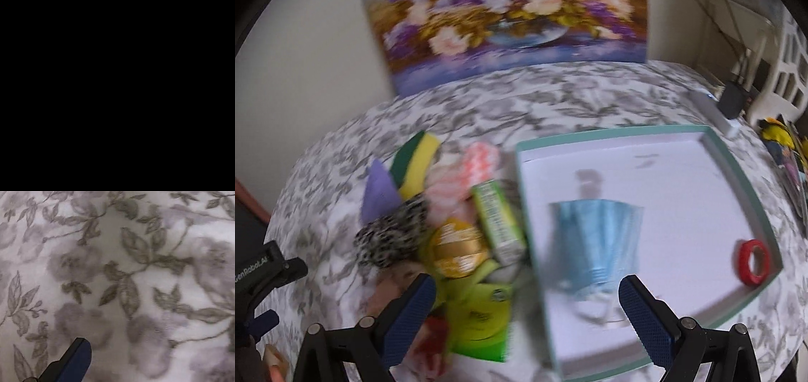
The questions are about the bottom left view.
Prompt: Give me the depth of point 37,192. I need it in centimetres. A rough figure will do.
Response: Looks like 32 centimetres.

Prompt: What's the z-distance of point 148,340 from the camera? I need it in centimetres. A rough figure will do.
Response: 20 centimetres, roughly.

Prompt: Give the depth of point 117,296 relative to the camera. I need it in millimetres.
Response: Around 218 millimetres.

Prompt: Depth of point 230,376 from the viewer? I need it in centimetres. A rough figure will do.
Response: 16 centimetres from the camera.

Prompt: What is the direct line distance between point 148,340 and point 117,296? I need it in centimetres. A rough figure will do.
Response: 6 centimetres or so.

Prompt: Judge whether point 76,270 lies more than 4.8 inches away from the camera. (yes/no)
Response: Yes.

